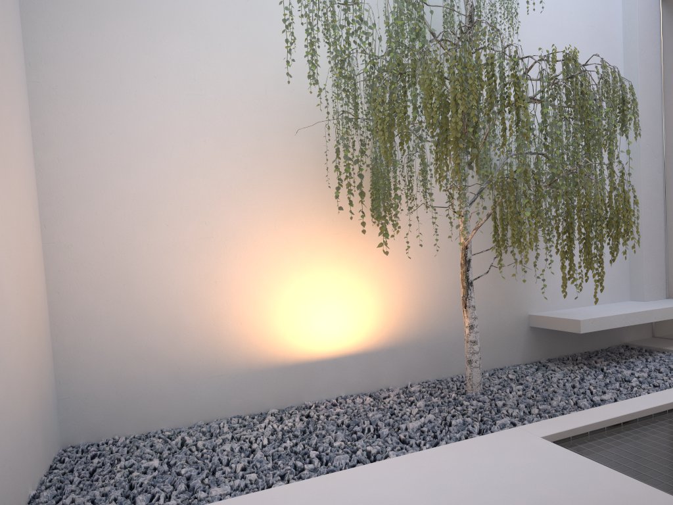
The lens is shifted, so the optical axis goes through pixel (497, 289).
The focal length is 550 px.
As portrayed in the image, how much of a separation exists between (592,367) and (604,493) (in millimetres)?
2375

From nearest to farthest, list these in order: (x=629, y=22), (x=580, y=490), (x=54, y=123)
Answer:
(x=580, y=490)
(x=54, y=123)
(x=629, y=22)

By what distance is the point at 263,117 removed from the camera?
360cm

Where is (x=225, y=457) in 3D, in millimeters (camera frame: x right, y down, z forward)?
(-1315, 837, 2754)

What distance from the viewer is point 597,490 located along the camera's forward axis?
208 cm

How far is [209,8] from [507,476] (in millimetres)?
3326

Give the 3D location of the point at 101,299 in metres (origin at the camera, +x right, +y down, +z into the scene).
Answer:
(-2.26, 0.06, 3.19)

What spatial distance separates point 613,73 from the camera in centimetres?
355

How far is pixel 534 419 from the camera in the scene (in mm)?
3093

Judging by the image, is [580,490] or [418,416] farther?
[418,416]

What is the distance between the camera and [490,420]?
3.14m

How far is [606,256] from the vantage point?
511 centimetres

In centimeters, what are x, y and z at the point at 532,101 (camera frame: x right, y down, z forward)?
(24, -121, 357)

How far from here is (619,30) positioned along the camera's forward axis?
5.09 metres

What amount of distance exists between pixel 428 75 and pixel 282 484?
1.98 m

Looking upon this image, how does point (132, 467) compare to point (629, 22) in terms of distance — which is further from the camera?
point (629, 22)

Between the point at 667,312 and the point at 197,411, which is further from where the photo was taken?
the point at 667,312

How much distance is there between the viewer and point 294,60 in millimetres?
3017

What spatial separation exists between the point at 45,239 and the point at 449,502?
2758 millimetres

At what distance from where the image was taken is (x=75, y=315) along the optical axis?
123 inches

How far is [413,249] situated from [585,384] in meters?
1.62

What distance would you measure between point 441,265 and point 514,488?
2.39 metres

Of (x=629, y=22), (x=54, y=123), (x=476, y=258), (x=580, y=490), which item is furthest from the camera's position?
(x=629, y=22)
